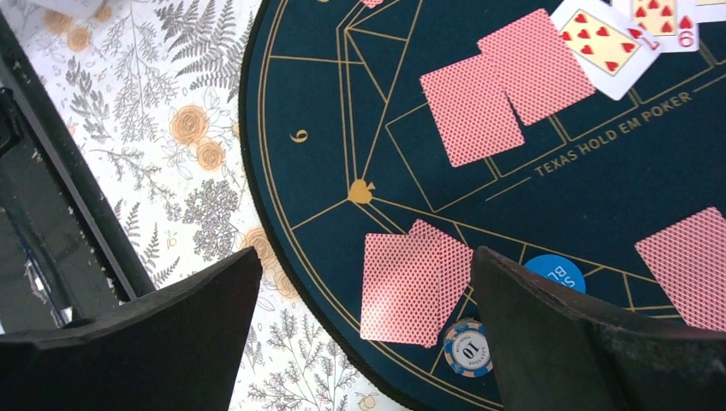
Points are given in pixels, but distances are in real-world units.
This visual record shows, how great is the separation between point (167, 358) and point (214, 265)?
0.040 m

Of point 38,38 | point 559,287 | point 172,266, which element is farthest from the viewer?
point 38,38

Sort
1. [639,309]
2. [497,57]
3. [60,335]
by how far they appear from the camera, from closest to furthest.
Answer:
[60,335] < [639,309] < [497,57]

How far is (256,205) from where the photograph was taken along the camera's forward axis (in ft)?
1.118

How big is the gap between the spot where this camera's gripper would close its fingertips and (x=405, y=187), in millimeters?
177

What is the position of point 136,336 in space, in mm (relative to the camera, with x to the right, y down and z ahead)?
(-44, 25, 71)

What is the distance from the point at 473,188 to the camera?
0.310m

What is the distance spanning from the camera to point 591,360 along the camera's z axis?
0.228 ft

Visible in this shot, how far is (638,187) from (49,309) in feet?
1.789

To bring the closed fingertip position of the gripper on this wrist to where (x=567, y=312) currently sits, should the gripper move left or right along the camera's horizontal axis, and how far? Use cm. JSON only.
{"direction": "right", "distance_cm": 4.5}

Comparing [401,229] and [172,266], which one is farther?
[172,266]

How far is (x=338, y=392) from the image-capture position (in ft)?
1.023

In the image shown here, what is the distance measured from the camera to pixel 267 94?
1.151ft

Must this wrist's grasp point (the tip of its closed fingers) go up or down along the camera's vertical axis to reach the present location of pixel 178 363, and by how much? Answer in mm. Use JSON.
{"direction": "down", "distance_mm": 18}

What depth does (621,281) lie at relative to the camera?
283 millimetres

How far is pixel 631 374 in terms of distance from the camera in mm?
59

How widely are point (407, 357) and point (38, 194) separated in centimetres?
40.9

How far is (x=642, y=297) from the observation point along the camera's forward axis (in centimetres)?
28.0

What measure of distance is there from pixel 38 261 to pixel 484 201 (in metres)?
0.439

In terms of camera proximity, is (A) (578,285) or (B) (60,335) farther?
(A) (578,285)

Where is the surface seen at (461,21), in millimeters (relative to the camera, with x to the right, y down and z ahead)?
(85, -168, 329)

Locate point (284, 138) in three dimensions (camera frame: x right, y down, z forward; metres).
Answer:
(-0.076, -0.066, 0.343)

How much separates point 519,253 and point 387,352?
0.440ft

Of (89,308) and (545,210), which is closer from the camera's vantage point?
(545,210)

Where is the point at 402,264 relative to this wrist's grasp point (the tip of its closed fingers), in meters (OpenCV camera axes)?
(0.031, 0.027, 0.162)

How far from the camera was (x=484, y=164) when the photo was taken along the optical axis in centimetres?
31.1

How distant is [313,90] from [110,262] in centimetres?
26.2
